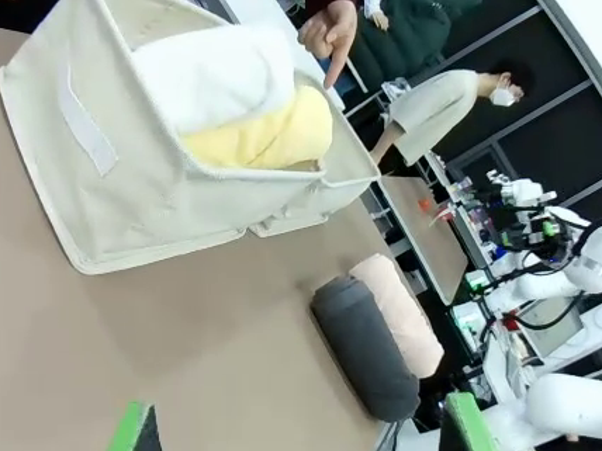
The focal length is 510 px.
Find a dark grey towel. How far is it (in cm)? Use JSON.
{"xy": [348, 316], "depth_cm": 64.1}
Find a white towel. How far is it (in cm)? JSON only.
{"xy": [224, 75], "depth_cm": 39.7}
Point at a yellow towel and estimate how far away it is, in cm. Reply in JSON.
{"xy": [289, 135], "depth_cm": 50.5}
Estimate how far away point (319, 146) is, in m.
0.534
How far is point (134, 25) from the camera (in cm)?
44.8
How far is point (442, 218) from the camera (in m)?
2.557
